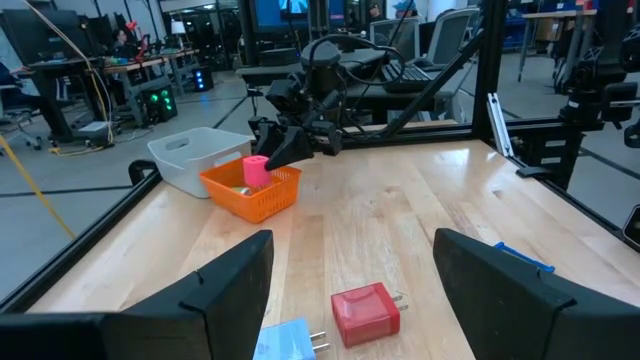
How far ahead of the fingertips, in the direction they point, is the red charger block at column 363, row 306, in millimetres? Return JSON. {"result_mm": 151}
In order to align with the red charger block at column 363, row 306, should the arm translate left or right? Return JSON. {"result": "right"}
